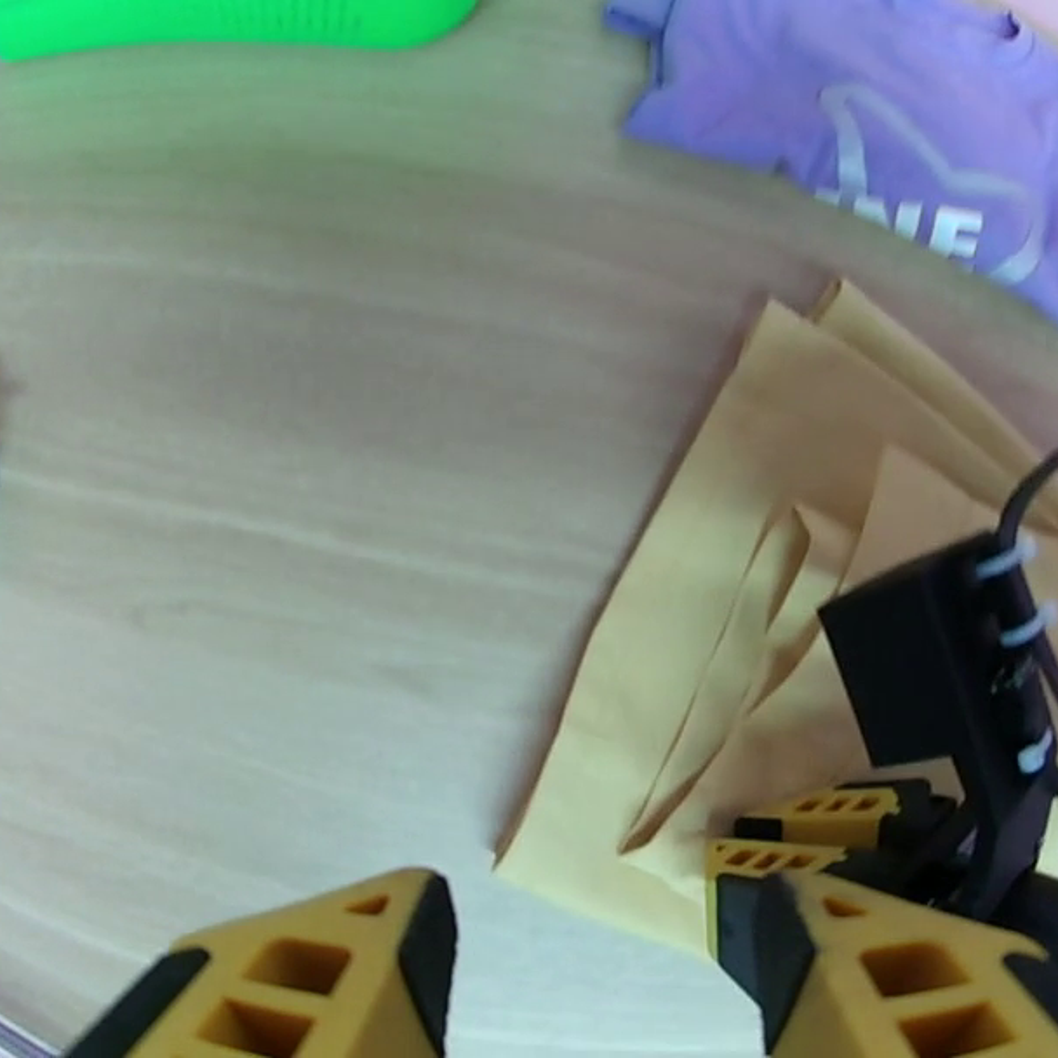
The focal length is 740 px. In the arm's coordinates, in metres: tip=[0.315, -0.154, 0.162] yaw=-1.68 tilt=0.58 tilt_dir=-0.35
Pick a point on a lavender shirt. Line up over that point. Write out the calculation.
Lavender shirt: pixel (900, 140)
Going straight down, the gripper lands at: (528, 725)
Gap right in the picture ≈ 0.140 m
Gap up in the picture ≈ 0.226 m
Picture right, in the arm's axes = (cos(yaw), sin(yaw)) = (cos(-1.68), sin(-1.68)) = (-0.109, -0.994)
Picture up, in the arm's axes = (-sin(yaw), cos(yaw)) = (0.994, -0.109)
Move = gap right × picture right + gap up × picture up = 0.140 × (-0.109, -0.994) + 0.226 × (0.994, -0.109) = (0.209, -0.164) m
Target = tip + move = (0.315, -0.154) + (0.209, -0.164) = (0.524, -0.318) m
Distance to move = √(0.209² + (-0.164)²) = 0.266 m
Lined up before moving (within 0.02 m)? 0.266 ≥ 0.02, so no
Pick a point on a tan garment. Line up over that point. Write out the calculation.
Tan garment: pixel (761, 522)
Going straight down, the gripper lands at: (528, 725)
Gap right in the picture ≈ 0.083 m
Gap up in the picture ≈ 0.070 m
Picture right, in the arm's axes = (cos(yaw), sin(yaw)) = (cos(-1.68), sin(-1.68)) = (-0.109, -0.994)
Picture up, in the arm's axes = (-sin(yaw), cos(yaw)) = (0.994, -0.109)
Move = gap right × picture right + gap up × picture up = 0.083 × (-0.109, -0.994) + 0.070 × (0.994, -0.109) = (0.061, -0.090) m
Target = tip + move = (0.315, -0.154) + (0.061, -0.090) = (0.376, -0.244) m
Distance to move = √(0.061² + (-0.090)²) = 0.109 m
Lined up before moving (within 0.02 m)? 0.109 ≥ 0.02, so no
